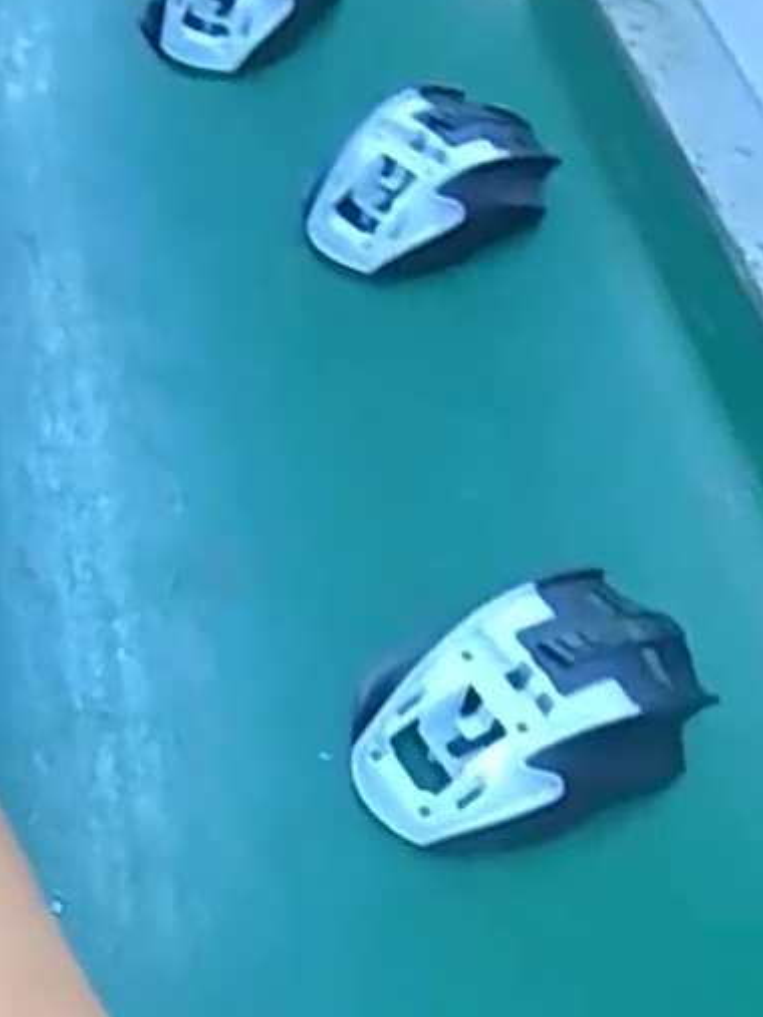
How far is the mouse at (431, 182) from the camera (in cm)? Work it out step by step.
Opposite edges: (305, 205), (545, 205)
True size: about 9.9 cm
Apparent size = 545 - 305 = 240 px
Focal length: about 1360 px
Distance from the camera = focal length * true size / apparent size = 1360 * 9.9 / 240 = 56.1 cm
